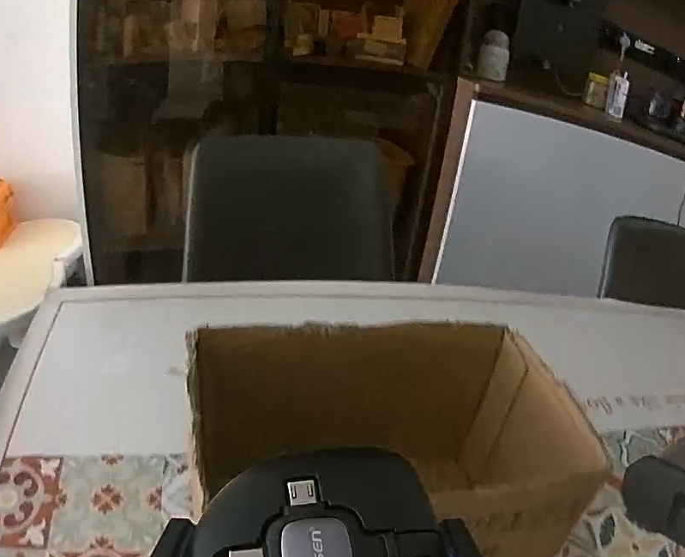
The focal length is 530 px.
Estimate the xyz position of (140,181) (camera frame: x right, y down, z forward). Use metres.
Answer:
(-0.479, -0.251, 1.202)

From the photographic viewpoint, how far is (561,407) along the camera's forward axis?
306 millimetres

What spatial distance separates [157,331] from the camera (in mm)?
565

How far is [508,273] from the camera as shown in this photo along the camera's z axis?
128.0 cm

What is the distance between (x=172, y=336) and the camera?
1.844ft

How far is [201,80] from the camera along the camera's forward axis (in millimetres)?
1120

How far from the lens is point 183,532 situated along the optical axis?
0.306ft

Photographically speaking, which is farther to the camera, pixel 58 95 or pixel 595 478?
pixel 58 95

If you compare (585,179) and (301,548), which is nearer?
(301,548)

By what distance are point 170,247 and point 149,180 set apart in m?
0.183

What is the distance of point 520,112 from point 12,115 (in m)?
1.322

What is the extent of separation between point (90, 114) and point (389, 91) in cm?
69.9

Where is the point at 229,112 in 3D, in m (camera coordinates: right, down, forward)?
(-0.256, -0.400, 1.182)

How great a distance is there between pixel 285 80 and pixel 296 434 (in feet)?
3.258

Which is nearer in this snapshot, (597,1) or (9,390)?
(9,390)

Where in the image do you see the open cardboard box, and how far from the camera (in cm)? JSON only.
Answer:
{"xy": [407, 414], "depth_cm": 38.3}

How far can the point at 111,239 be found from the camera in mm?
1236

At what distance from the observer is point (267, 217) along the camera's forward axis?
0.940 m
